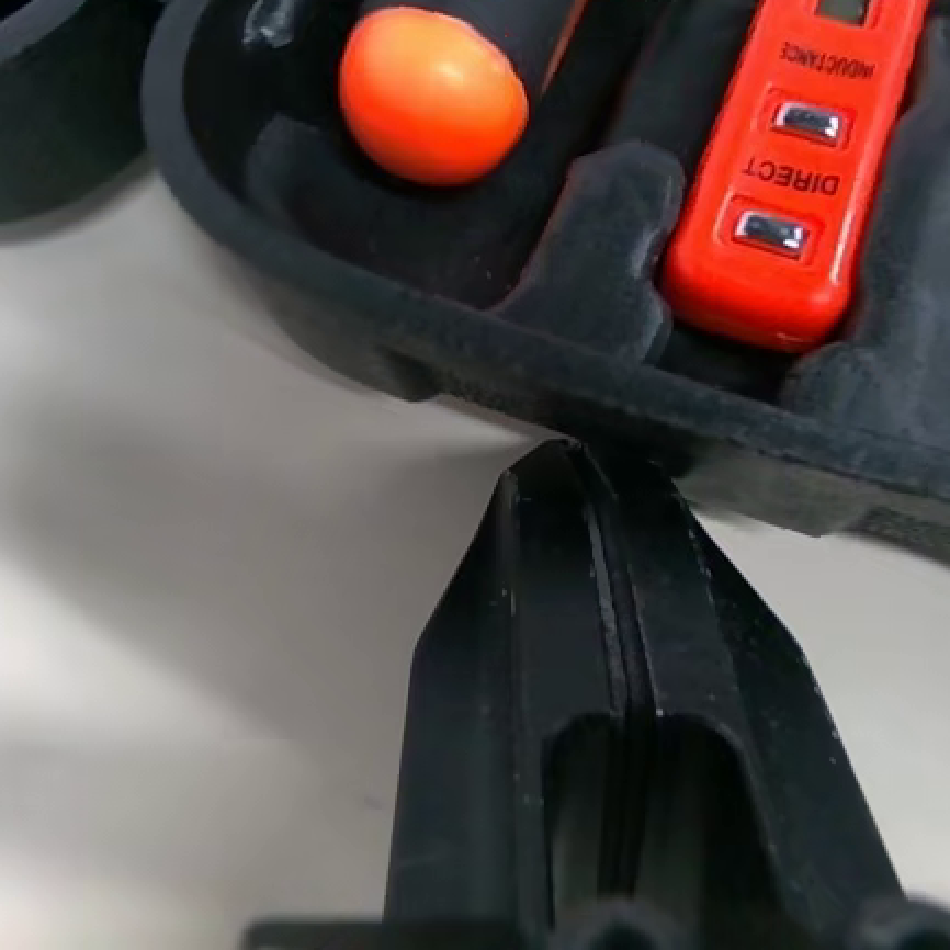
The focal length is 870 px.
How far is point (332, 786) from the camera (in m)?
0.090
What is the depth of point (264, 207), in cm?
9.1
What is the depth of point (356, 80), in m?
0.095
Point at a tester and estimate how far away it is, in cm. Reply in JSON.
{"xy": [801, 115], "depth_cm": 9.0}
